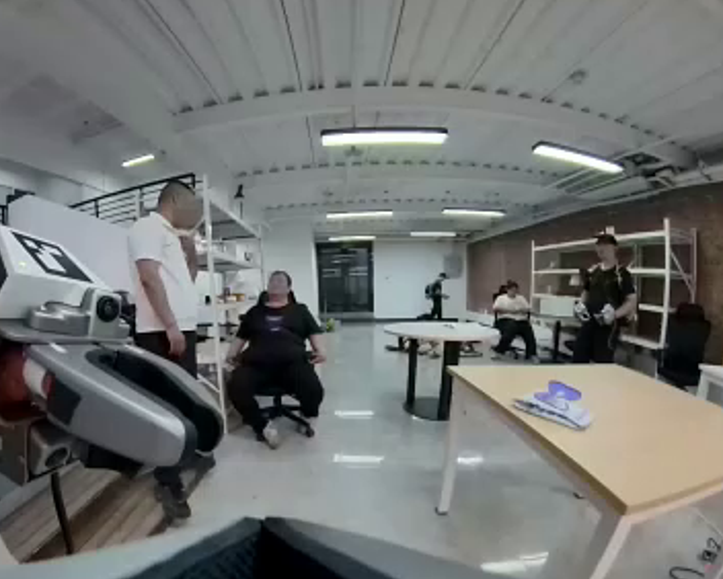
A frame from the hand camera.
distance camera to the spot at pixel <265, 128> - 362 cm
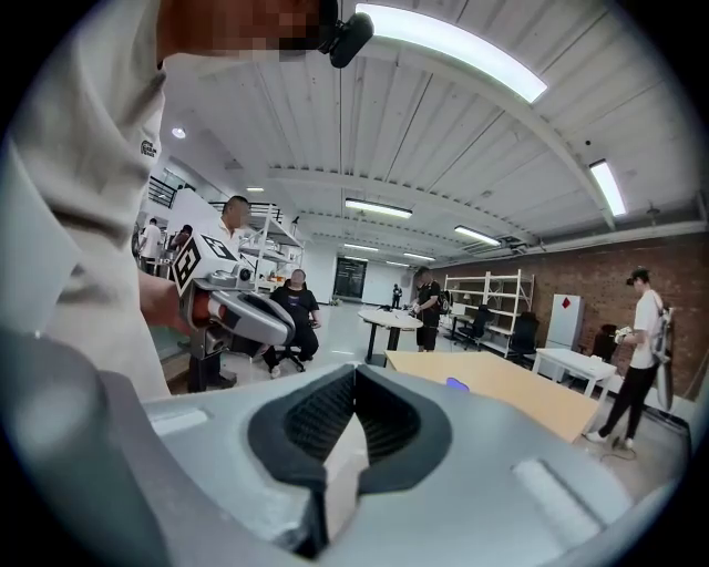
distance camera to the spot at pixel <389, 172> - 245 cm
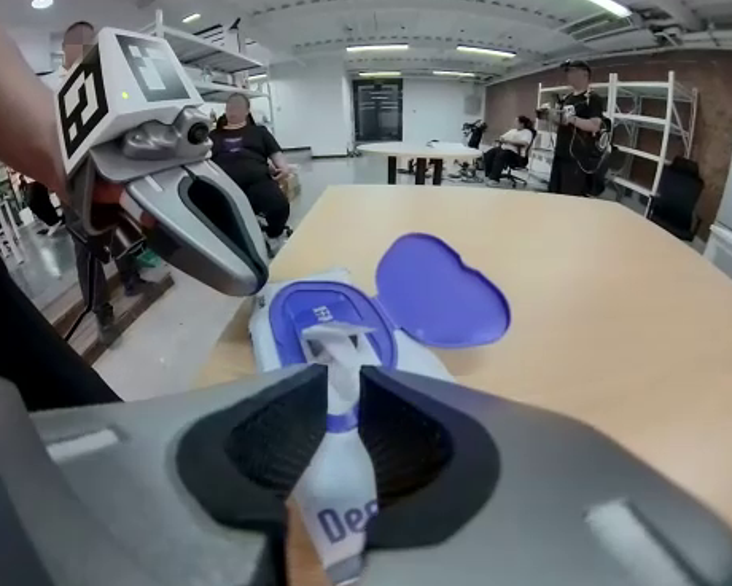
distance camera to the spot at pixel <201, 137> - 13 cm
